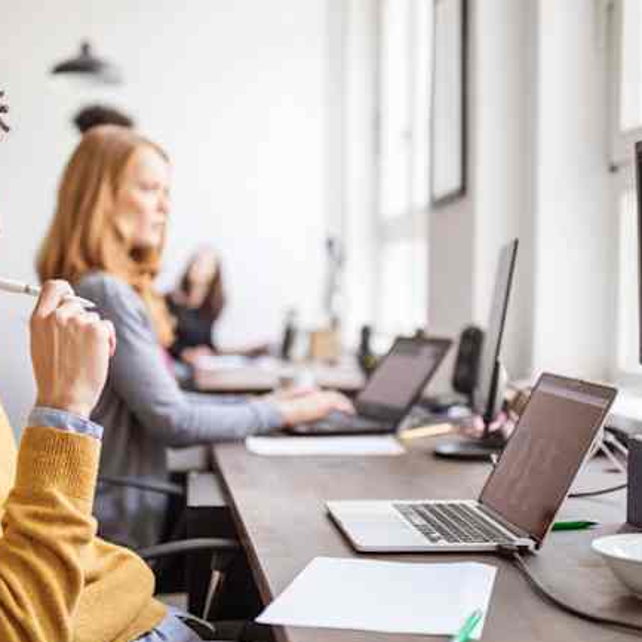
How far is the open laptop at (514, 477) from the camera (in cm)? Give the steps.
Edge pixels: (353, 549), (618, 391)
Physical span: about 38.7 cm
Span in pixels = sqrt((618 - 353)^2 + (549 - 391)^2) = 309 px
Focal length: about 1110 px
Depth = focal length * physical span / span in pixels = 1110 * 38.7 / 309 = 139.0 cm
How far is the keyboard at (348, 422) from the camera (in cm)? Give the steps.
Edge pixels: (287, 429), (396, 427)
Physical span: about 23.7 cm
Span in pixels = sqrt((396 - 287)^2 + (429 - 427)^2) = 109 px
Depth = focal length * physical span / span in pixels = 1110 * 23.7 / 109 = 241.3 cm
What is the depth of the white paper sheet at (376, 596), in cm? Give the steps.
Edge pixels: (278, 595), (490, 602)
Physical span: about 21.2 cm
Span in pixels = sqrt((490 - 278)^2 + (602 - 595)^2) = 212 px
Depth = focal length * physical span / span in pixels = 1110 * 21.2 / 212 = 111.0 cm
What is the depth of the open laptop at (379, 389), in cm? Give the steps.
Edge pixels: (288, 432), (451, 341)
Physical span: about 42.0 cm
Span in pixels = sqrt((451 - 288)^2 + (432 - 341)^2) = 187 px
Depth = focal length * physical span / span in pixels = 1110 * 42.0 / 187 = 249.3 cm
